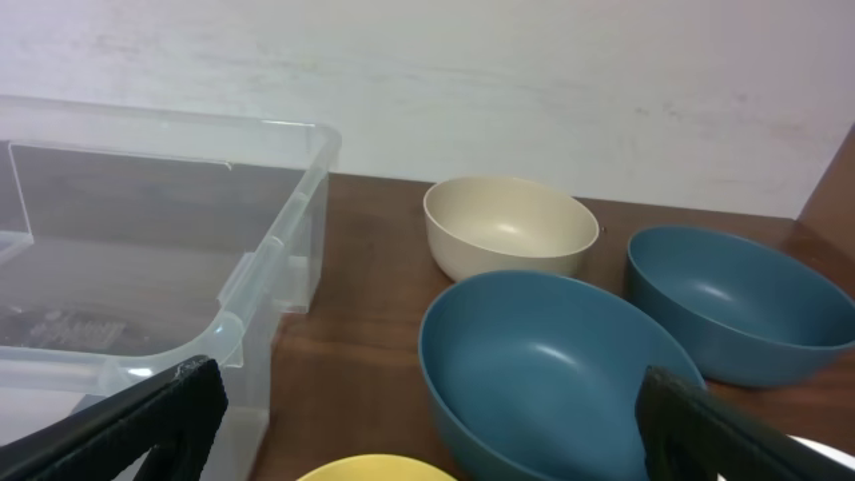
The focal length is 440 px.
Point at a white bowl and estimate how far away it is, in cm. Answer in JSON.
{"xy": [505, 225], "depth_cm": 48.9}
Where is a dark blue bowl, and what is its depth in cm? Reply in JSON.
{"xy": [758, 315], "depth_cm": 39.7}
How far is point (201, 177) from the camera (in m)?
0.384
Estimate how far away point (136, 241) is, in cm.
41.7
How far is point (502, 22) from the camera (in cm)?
48.9
